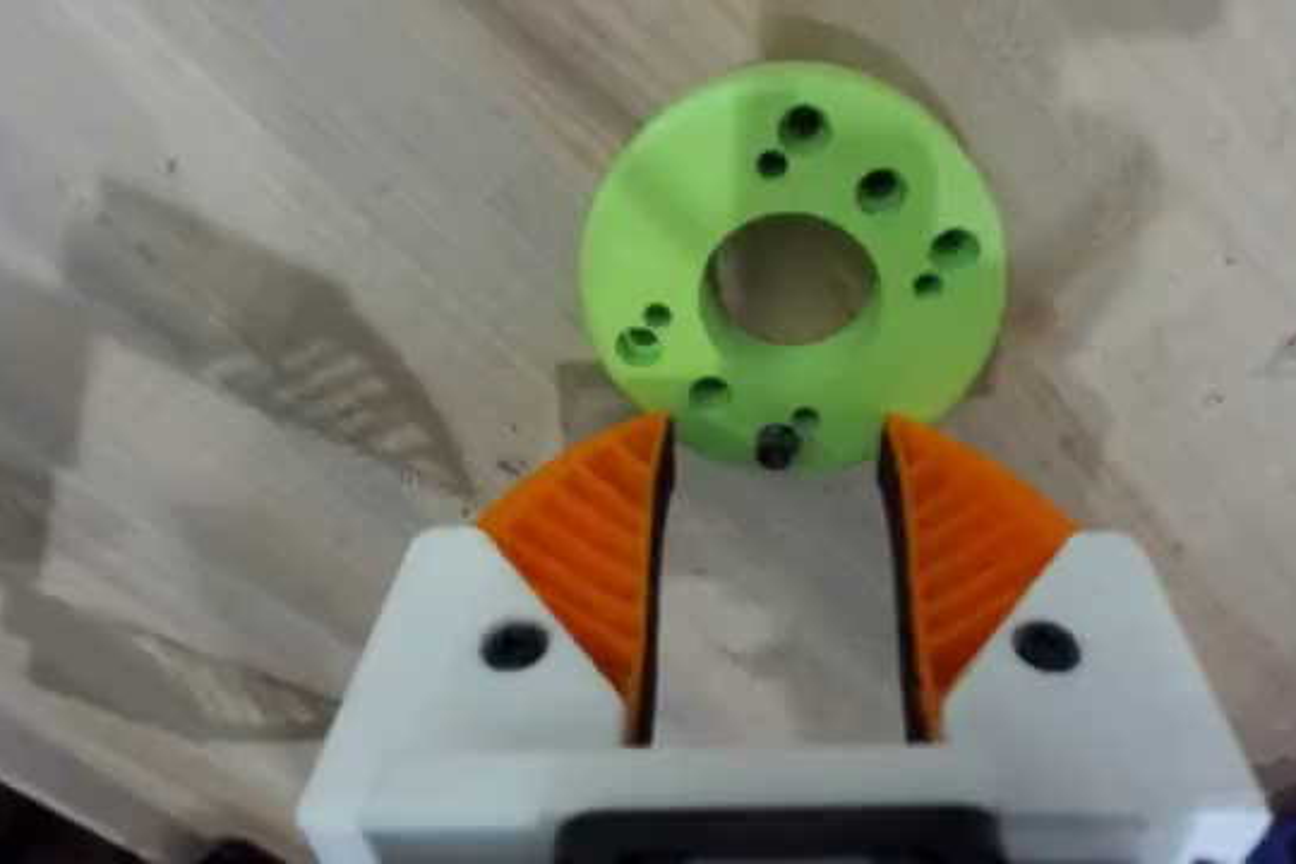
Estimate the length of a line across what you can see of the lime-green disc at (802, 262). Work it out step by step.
True span ≈ 8.8 cm
Edges: (610, 375), (970, 164)
Span in the image = sqrt((970 - 610)^2 + (375 - 164)^2) = 417 px
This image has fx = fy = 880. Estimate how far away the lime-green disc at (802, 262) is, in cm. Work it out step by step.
Depth = focal length * true span / span in the image = 880 * 8.8 / 417 = 18.6 cm
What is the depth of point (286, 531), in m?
0.246
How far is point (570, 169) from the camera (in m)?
0.191
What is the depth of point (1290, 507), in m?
0.224
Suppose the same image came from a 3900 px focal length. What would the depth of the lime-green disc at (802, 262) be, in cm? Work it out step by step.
Depth = focal length * true span / span in the image = 3900 * 8.8 / 417 = 82.3 cm
